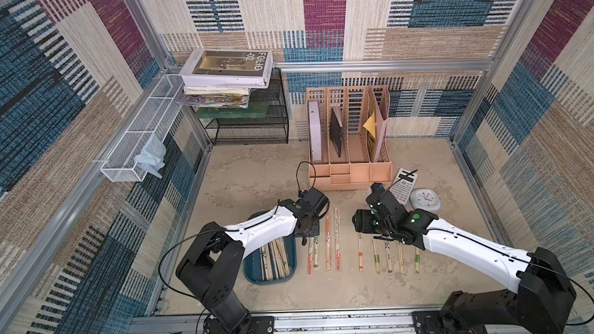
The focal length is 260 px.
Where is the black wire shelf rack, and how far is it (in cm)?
(274, 129), 122.2 cm
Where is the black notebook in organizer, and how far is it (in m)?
(335, 117), 1.070 m
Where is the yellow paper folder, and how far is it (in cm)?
(369, 125), 91.9 cm
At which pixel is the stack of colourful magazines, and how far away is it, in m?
(197, 97), 0.840 m
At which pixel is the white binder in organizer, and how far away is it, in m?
(314, 116), 1.039 m
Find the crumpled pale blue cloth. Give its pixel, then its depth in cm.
(151, 158), 67.6 cm
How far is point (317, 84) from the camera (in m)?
1.056
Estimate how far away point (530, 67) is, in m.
0.821
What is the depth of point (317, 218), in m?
0.828
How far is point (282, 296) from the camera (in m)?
0.818
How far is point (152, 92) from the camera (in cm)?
84.4
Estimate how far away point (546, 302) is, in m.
0.412
